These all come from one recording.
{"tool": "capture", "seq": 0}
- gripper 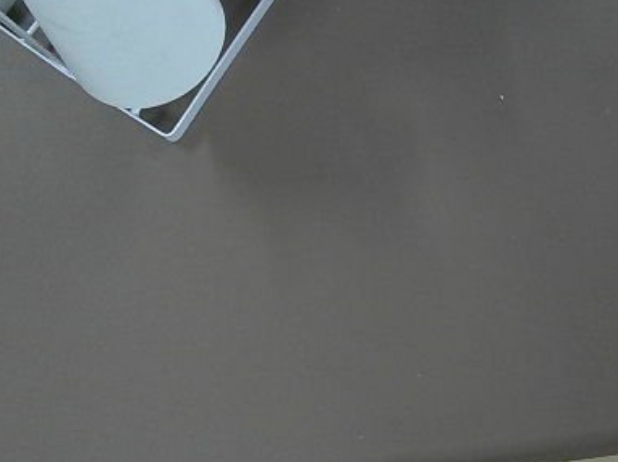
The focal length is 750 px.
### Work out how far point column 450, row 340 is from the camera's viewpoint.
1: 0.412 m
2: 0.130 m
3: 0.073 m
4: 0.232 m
1

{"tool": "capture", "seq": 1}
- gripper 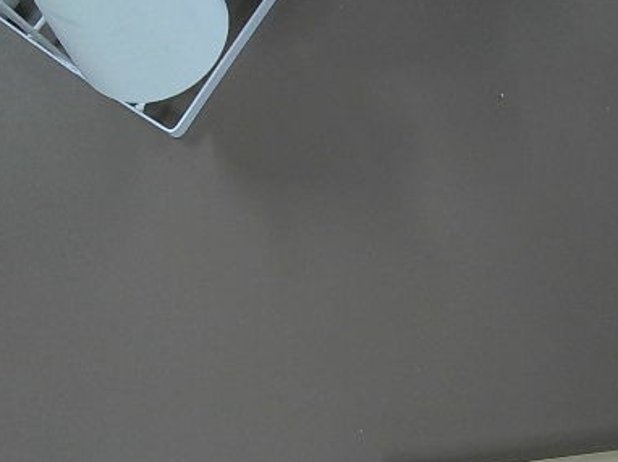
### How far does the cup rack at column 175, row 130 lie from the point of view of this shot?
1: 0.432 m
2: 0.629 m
1

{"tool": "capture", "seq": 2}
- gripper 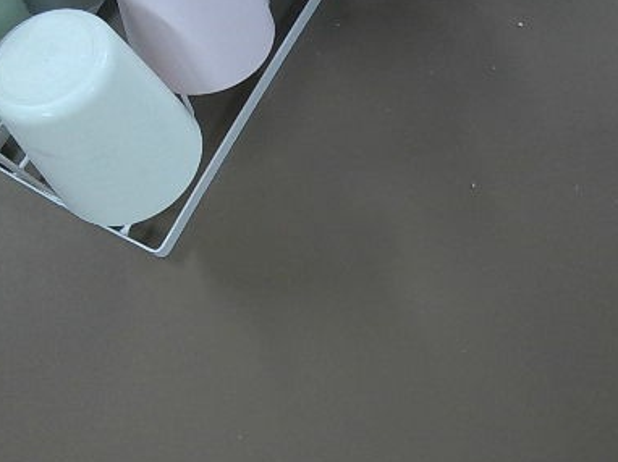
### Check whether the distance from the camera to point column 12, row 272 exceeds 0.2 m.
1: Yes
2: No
1

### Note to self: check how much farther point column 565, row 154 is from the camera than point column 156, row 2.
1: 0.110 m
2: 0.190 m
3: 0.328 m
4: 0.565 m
1

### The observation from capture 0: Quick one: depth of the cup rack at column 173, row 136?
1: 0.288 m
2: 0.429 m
2

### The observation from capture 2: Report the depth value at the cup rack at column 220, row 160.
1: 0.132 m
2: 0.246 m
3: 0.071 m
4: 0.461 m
4

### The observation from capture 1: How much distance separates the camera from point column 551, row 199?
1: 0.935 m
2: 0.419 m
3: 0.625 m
2

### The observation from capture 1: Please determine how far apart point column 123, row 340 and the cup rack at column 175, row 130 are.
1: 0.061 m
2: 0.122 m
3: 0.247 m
2

